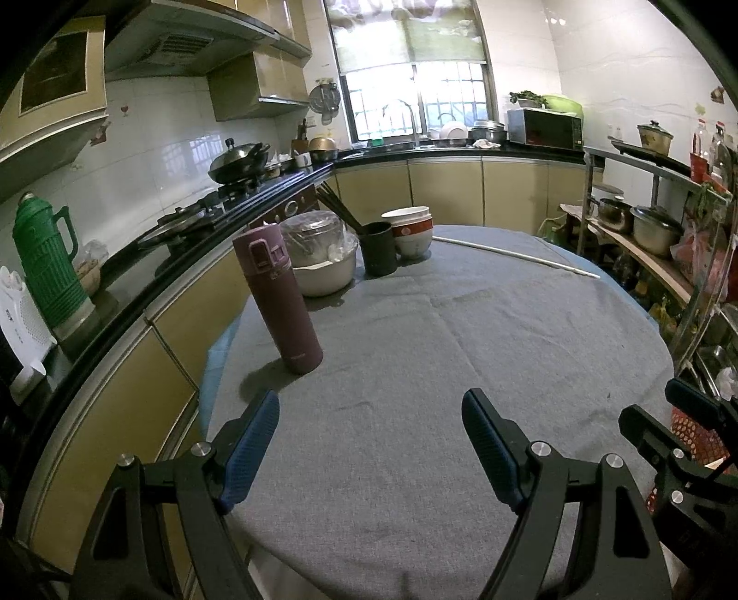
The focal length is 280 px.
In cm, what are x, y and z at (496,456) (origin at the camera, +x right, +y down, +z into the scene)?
(4.2, 4.6, 7.8)

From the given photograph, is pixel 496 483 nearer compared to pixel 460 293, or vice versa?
pixel 496 483

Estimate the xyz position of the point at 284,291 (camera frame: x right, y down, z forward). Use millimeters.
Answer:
(-105, -32, 345)

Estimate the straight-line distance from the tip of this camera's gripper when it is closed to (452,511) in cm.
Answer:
20.5

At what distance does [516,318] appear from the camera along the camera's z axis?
436 millimetres

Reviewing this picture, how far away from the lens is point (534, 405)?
0.302 metres

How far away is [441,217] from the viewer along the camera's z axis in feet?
5.160

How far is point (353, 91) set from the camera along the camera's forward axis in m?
1.719

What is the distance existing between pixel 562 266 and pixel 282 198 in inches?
35.99

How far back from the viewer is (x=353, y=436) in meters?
0.320

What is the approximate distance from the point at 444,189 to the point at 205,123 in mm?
1416

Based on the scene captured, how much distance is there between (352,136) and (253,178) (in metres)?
1.185

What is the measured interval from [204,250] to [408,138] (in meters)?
1.775

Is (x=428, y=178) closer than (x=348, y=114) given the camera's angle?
Yes

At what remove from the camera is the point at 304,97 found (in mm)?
1597

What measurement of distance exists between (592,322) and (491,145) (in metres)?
1.443

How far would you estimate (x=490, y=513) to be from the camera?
214 millimetres

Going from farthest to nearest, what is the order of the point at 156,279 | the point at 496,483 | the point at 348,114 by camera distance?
the point at 348,114 → the point at 156,279 → the point at 496,483

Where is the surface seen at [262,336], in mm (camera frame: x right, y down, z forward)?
(-200, 37, 509)

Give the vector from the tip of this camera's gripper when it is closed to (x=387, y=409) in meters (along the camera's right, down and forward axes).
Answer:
(0.024, 0.082, 0.215)

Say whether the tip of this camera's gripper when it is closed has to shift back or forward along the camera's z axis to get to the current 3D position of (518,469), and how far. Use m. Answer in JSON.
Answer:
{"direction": "back", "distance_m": 0.064}

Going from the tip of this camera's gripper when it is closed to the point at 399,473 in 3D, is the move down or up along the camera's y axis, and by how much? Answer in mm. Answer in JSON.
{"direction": "down", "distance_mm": 135}

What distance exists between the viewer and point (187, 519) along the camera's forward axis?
4.5 centimetres

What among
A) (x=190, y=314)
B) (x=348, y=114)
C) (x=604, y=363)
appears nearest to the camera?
(x=604, y=363)

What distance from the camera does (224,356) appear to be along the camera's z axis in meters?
0.473

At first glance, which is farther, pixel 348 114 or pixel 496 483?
pixel 348 114

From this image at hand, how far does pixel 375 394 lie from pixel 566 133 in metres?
1.961
